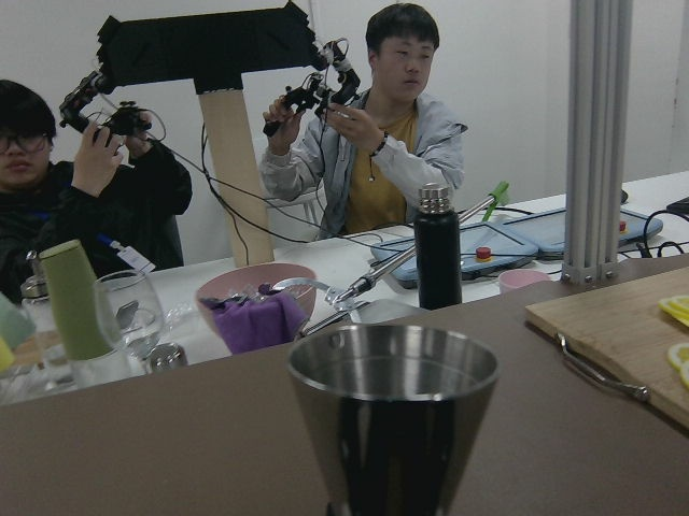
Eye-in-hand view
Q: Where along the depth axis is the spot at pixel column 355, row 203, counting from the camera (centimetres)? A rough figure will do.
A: About 154 centimetres
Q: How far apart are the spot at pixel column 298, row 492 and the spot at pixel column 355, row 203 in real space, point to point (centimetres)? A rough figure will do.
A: About 121 centimetres
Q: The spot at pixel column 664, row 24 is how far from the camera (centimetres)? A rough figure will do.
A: About 207 centimetres
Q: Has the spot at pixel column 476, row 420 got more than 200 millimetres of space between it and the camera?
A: Nope
